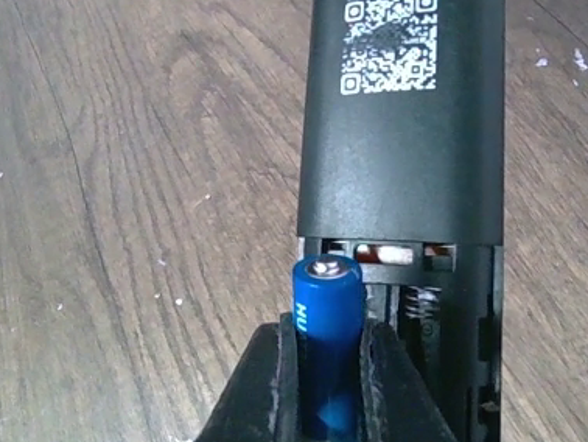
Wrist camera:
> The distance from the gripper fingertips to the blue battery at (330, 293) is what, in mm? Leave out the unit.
17
